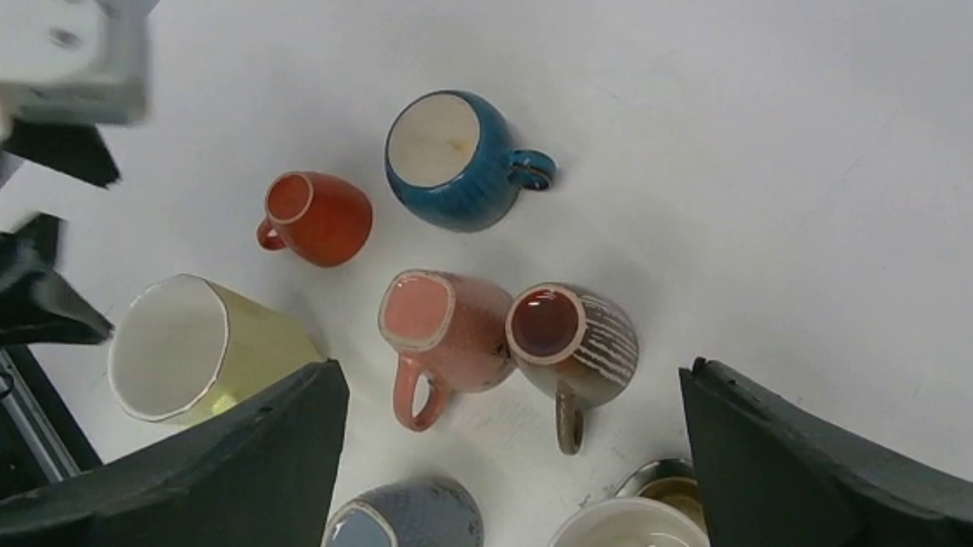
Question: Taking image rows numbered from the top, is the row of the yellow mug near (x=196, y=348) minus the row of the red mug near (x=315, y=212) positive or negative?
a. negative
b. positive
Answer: b.

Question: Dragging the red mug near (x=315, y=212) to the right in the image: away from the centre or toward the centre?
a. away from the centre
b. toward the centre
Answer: b.

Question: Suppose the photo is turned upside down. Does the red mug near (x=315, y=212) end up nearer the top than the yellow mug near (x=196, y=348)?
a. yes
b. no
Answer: b.

